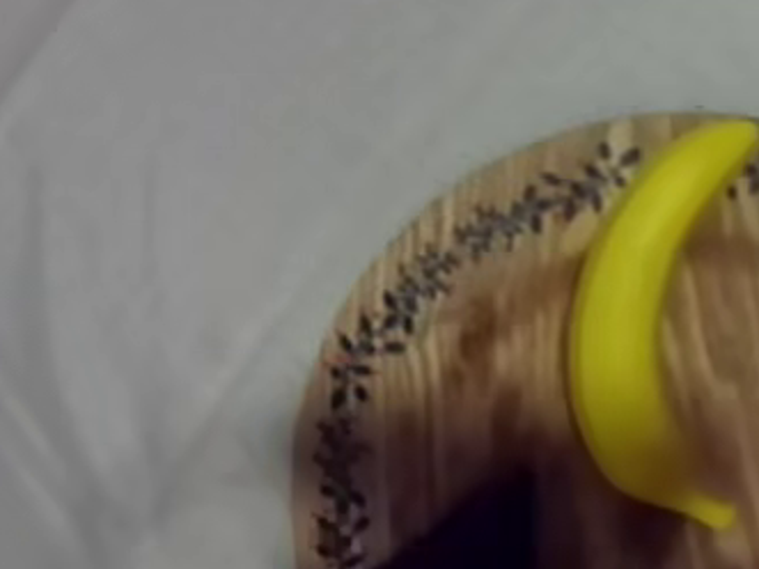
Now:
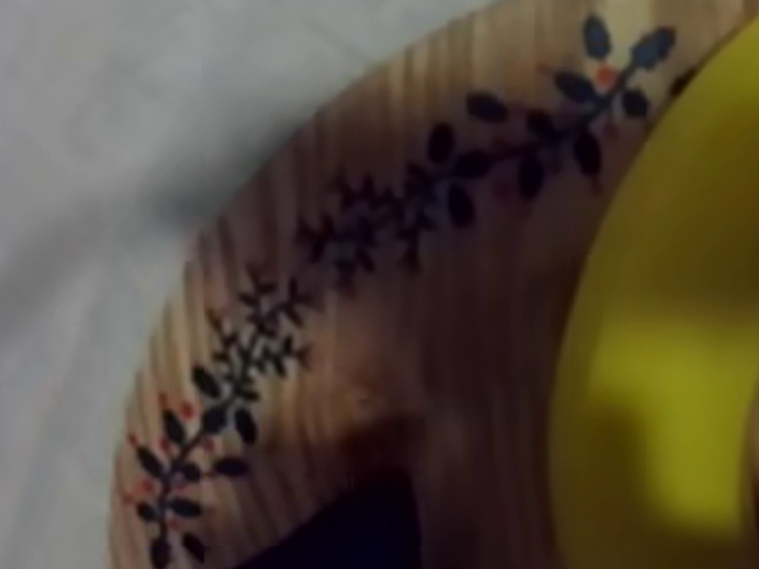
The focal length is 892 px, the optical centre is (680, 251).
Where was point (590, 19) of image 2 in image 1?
[602, 143]
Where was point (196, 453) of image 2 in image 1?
[375, 339]
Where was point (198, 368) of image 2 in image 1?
[387, 293]
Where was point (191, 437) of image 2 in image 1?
[375, 330]
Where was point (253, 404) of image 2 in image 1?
[414, 314]
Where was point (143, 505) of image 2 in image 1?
[335, 368]
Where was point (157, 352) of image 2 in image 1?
[363, 284]
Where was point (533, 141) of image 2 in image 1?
[572, 195]
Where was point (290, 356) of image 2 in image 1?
[440, 290]
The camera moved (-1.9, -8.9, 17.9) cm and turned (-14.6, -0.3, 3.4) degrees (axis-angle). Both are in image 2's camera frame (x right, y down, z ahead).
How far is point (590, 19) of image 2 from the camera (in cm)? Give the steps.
Same point in image 1: (602, 143)
Lens distortion: small
With the camera's turn undone = (602, 143) rotated by (14.6, 0.3, -3.4) degrees = (588, -95)
Shift in y = -95 − 19 = -114 px
Pixels from centre = -95 − 251 = -346 px
Depth = (focal length × move down − pixels from centre × move ahead) / shift = (892 × (-8.9) − (-346) × 17.9) / (-114) = (-7938.8 − (-6193.4)) / (-114) = -1745.4 / (-114) = 15.3 cm
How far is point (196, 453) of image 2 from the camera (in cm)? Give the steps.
Same point in image 1: (375, 339)
Lens distortion: too large to triangulate
Estimated depth ≈ 16.7 cm
